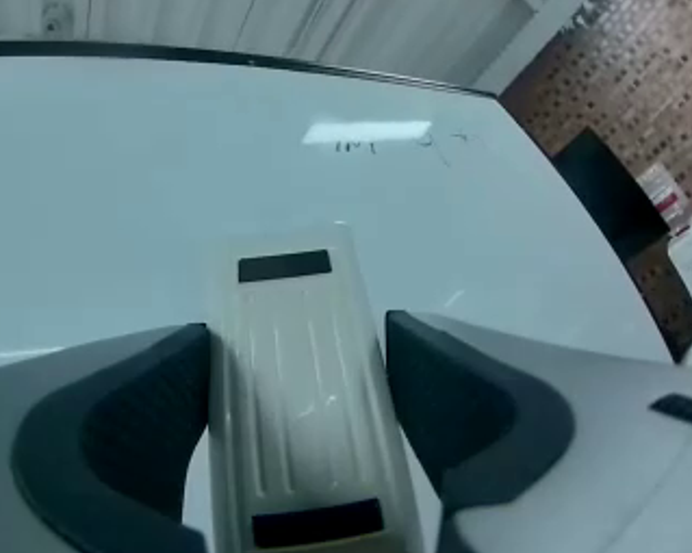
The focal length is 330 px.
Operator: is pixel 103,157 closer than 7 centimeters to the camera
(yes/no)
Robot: no
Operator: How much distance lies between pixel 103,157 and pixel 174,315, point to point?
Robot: ~10.5 centimeters
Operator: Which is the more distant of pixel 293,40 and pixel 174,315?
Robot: pixel 293,40
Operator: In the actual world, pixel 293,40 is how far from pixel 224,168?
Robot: ~170.7 centimeters
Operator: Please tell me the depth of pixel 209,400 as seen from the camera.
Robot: ~9.0 centimeters
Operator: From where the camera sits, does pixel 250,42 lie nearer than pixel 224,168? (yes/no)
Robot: no
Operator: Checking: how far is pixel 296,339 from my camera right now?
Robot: ~9.6 centimeters
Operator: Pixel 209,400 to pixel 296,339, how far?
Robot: ~3.0 centimeters
